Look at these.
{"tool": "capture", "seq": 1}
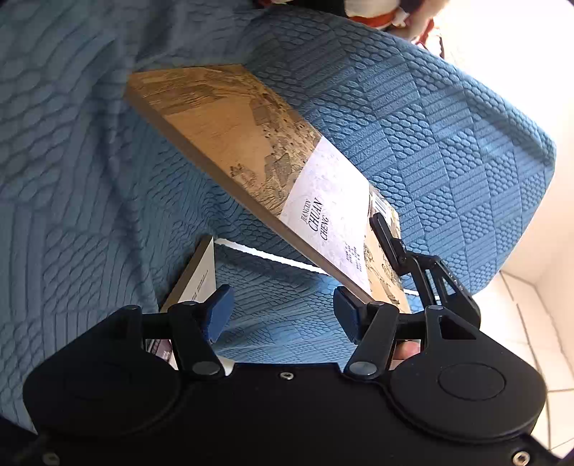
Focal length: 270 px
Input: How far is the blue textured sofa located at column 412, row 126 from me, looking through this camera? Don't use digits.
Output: three hundred eight millimetres
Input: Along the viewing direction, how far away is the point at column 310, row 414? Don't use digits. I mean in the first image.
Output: forty-five millimetres
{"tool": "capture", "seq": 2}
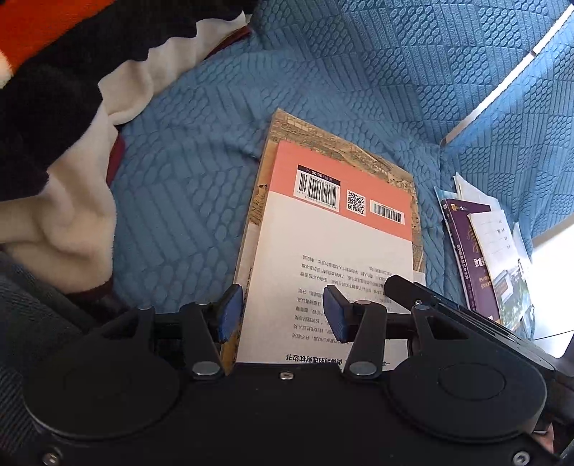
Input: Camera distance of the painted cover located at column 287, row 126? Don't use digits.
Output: two hundred fifty-seven millimetres
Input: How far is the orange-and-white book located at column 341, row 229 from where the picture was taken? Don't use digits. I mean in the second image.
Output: two hundred fifteen millimetres
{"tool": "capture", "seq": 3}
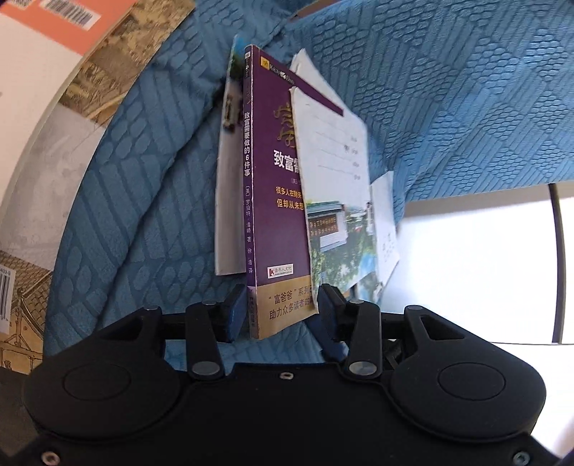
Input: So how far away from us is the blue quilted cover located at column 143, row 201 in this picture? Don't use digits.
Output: one hundred thirty-nine millimetres
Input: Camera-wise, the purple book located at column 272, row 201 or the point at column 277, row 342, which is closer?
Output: the purple book located at column 272, row 201
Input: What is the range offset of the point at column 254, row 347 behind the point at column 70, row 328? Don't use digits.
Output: eighty-eight millimetres
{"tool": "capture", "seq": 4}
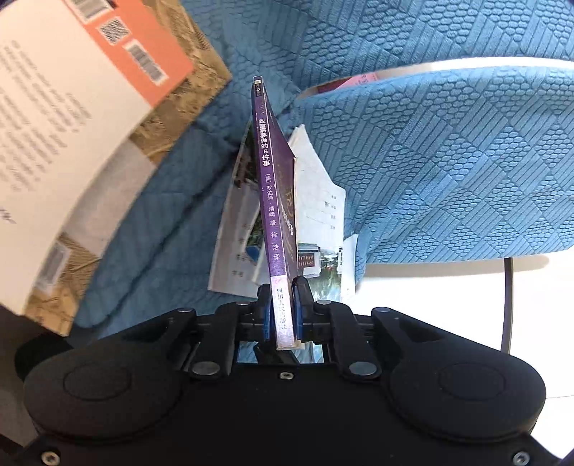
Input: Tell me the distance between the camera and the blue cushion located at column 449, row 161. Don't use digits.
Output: three hundred twenty-two millimetres
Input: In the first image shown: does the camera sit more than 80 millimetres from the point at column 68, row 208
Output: yes
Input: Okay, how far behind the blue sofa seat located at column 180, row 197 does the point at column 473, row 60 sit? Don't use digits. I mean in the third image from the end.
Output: fifty-six millimetres
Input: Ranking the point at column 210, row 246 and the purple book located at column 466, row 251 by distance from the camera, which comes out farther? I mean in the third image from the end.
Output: the purple book located at column 466, row 251
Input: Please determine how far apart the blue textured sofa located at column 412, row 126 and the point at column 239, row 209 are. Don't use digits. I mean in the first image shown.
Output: two hundred seventy-five millimetres
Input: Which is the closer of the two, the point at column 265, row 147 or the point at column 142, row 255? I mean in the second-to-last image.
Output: the point at column 142, row 255
